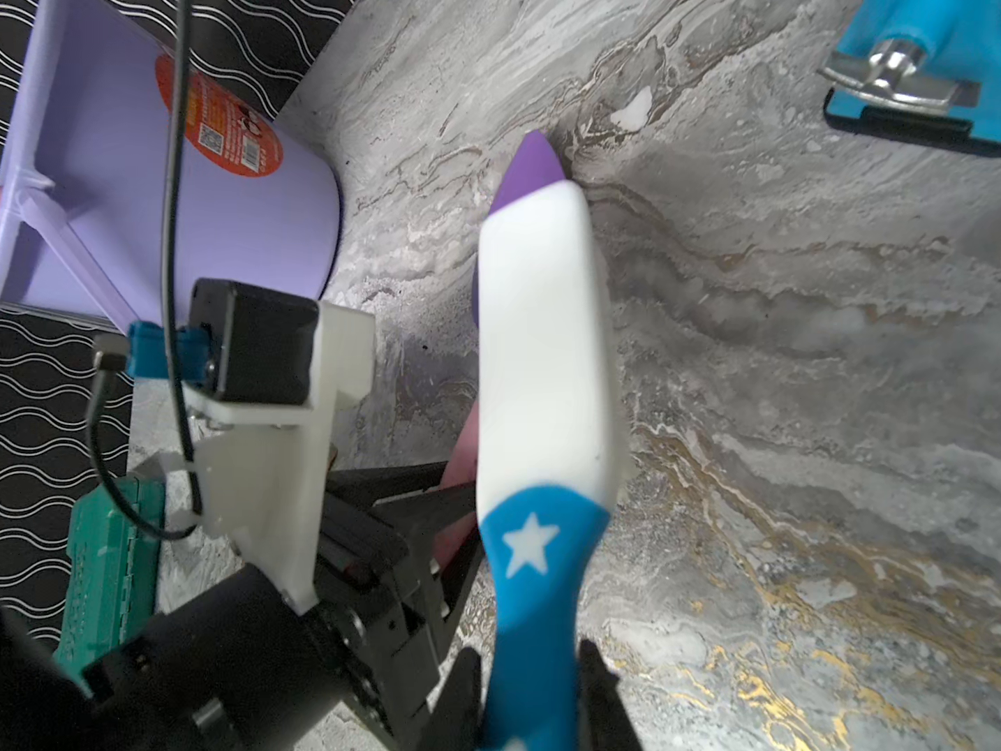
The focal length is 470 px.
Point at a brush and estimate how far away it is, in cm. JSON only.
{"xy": [544, 405], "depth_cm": 10.9}
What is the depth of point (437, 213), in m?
0.31
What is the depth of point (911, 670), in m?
0.14
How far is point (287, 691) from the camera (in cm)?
15.0
